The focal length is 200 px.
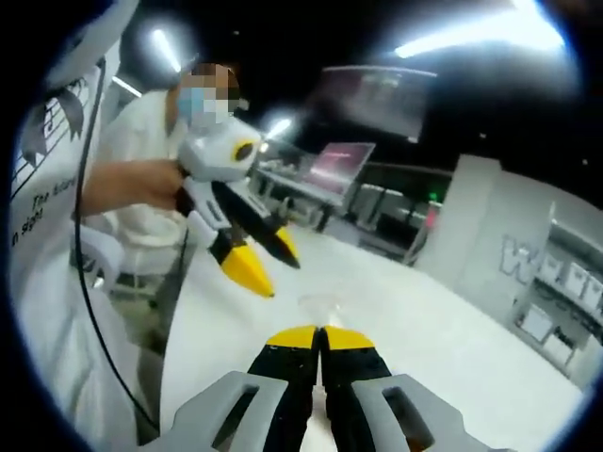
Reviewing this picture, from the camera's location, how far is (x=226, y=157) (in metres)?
0.170

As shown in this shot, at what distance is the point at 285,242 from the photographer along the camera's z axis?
0.200 metres

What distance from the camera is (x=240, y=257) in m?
0.157

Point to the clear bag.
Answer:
(324, 306)

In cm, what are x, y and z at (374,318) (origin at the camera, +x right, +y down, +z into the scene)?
(9.8, 14.1, 29.0)

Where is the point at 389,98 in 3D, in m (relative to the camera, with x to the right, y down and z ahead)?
(0.303, -0.539, 0.620)

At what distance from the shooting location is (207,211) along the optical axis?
0.532ft

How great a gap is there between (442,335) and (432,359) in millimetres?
127

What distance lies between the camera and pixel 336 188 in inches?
28.71

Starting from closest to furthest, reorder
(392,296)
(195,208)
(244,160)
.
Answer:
1. (195,208)
2. (244,160)
3. (392,296)

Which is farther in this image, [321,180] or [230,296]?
[321,180]

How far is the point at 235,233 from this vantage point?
168mm

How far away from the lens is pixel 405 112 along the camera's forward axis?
0.587 meters

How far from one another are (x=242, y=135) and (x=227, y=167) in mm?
36

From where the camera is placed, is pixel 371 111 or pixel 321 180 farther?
pixel 321 180

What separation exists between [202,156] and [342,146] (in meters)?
0.792

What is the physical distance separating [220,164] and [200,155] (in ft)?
0.073

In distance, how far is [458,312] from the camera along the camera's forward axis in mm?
532
